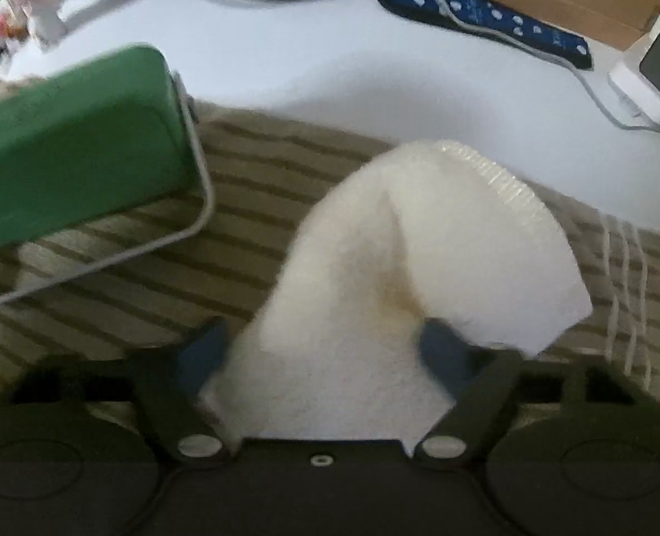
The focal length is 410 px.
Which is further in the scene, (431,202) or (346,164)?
(346,164)

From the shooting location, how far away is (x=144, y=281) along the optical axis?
0.667ft

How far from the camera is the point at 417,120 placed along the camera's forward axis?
25.1 centimetres

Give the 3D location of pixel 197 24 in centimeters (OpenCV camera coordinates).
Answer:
(-10.9, -19.8, 28.3)

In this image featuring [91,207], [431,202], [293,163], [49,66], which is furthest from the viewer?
[49,66]

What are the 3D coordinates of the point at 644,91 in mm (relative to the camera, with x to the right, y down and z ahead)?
(269, -141, 250)

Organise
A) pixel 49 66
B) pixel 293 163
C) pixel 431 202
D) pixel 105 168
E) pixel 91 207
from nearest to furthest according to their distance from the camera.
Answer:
pixel 431 202, pixel 105 168, pixel 91 207, pixel 293 163, pixel 49 66

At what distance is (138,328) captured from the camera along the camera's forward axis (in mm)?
195

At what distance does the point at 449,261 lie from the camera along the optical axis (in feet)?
0.469

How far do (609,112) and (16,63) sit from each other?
0.533 m

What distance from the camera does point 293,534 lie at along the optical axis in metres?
0.043

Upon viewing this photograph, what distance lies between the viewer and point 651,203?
0.775 feet

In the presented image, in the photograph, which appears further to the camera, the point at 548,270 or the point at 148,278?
the point at 148,278

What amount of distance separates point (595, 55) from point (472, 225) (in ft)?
0.993

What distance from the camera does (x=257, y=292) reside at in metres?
0.205

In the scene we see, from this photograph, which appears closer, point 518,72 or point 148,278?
point 148,278

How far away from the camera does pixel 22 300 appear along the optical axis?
19.5 centimetres

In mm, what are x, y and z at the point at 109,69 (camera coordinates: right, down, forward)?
(-99, -87, 150)

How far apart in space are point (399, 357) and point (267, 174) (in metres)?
0.141

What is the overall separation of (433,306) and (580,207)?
0.157 meters

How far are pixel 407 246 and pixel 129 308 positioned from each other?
5.75 inches

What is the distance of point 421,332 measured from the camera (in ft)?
0.429

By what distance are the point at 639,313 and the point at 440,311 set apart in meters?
0.165
